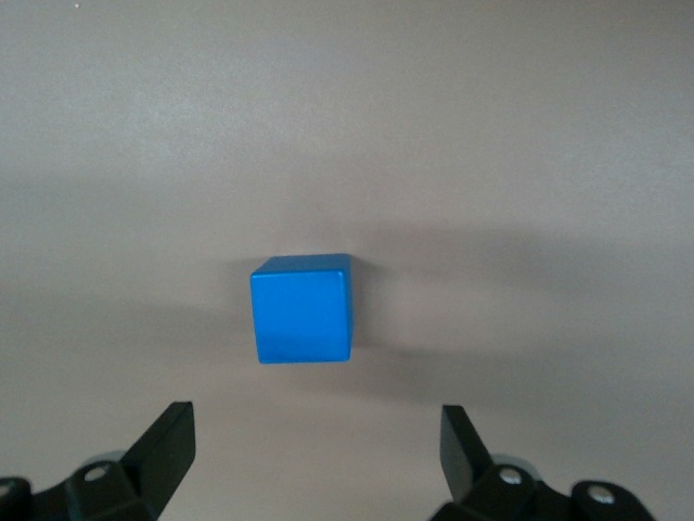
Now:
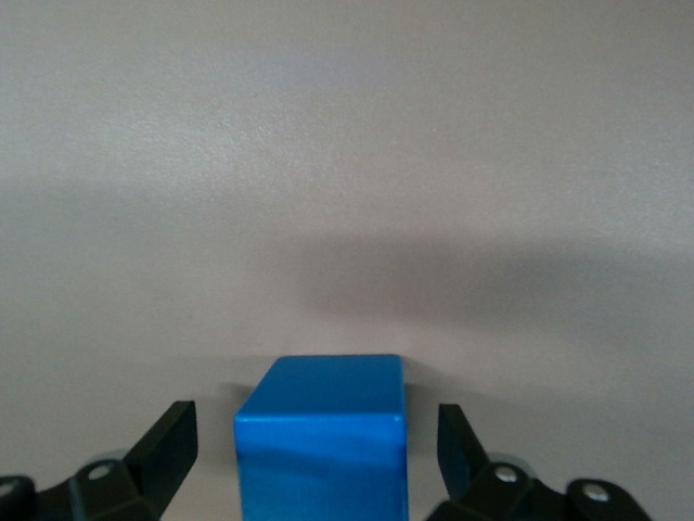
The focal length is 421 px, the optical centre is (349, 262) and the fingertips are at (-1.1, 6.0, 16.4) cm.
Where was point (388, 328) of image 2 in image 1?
[343, 240]
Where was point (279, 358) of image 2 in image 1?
[270, 257]
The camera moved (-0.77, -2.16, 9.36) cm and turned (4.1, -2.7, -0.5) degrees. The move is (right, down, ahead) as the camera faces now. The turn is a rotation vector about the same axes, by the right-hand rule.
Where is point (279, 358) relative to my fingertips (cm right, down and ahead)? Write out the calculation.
Same point in image 1: (270, 257)
Lens distortion: small
With the camera's turn undone = (270, 257) rotated by (-4.1, 2.7, 0.5) degrees = (290, 286)
Disparity in y = 286 - 358 = -72 px
Pixels from centre = 286 - 262 = 24 px
Depth = (focal length · move down - pixels from centre · move ahead) / disparity = (421 · (-2.16) - 24 · 9.36) / (-72) = (-909.36 - 224.64) / (-72) = -1134 / (-72) = 15.8 cm
Right of the camera = (x - centre x) · depth / focal length = (279 - 349) · 15.8 / 421 = -2.6 cm
Down from the camera = (y - centre y) · depth / focal length = (358 - 262) · 15.8 / 421 = 3.6 cm
Offset = (right, down, depth) - fingertips = (-2.6, 3.6, 15.8) - (-1.1, 6.0, 16.4) = (-1.5, -2.4, -0.6) cm
Between the fingers? no
